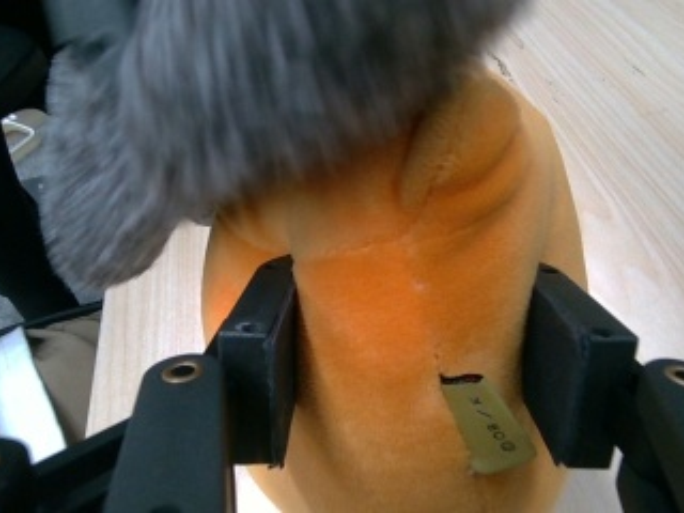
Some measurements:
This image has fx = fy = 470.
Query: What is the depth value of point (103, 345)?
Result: ~22.3 centimeters.
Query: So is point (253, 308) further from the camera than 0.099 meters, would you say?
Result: No.
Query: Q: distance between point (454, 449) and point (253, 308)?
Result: ~4.1 centimeters.
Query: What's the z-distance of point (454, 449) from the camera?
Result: ~7.7 centimeters.
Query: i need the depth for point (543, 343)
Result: ~8.1 centimeters.
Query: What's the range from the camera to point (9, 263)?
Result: ~43.8 centimeters.
